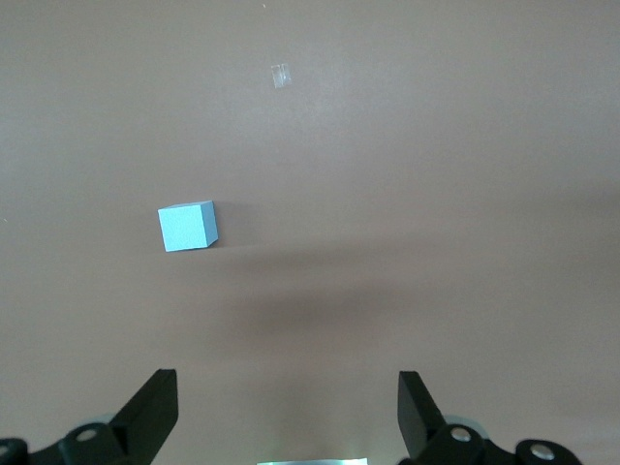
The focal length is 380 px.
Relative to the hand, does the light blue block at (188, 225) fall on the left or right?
left

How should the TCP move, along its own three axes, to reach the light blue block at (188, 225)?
left 16.0 centimeters; up 4.7 centimeters; forward 35.3 centimeters

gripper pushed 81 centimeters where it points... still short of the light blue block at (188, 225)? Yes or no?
no

